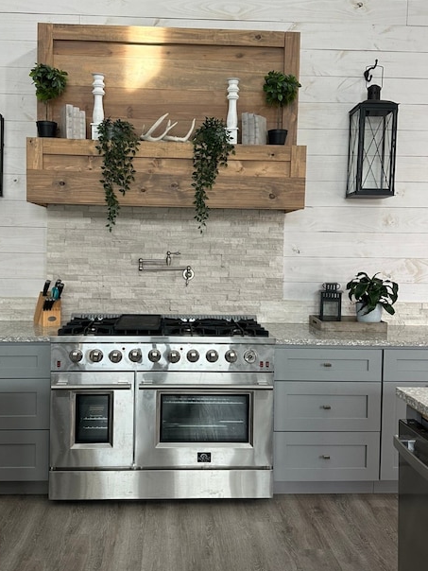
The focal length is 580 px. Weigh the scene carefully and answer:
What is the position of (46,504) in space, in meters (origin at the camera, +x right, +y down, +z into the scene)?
(-0.95, 1.24, 3.28)

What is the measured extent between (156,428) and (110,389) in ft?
1.12

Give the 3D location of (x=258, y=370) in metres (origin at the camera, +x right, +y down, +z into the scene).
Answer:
(0.25, 0.48, 3.33)

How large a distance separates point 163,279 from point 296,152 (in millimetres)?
1215

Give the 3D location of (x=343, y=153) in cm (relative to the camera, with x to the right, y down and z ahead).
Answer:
(90, -92, 404)

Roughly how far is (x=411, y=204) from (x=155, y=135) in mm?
1840

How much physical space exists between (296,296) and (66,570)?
2.25 metres

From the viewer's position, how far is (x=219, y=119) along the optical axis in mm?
3815

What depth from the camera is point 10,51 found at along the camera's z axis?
12.5 feet

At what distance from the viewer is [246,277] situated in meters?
4.01

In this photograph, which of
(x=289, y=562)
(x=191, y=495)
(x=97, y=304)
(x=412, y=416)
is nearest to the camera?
(x=412, y=416)

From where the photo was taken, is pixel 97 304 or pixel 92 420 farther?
pixel 97 304

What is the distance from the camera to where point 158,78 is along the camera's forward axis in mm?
3758

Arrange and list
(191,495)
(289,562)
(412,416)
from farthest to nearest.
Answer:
1. (191,495)
2. (289,562)
3. (412,416)

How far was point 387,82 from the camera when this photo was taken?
4.04m

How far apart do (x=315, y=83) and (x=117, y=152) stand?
1510 mm

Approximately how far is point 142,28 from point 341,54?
4.54 feet

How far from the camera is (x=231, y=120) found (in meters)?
3.64

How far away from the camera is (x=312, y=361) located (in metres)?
3.44

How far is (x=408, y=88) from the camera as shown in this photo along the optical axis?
4045 millimetres

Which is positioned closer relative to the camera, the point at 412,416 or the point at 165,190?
the point at 412,416

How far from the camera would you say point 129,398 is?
3.25 meters
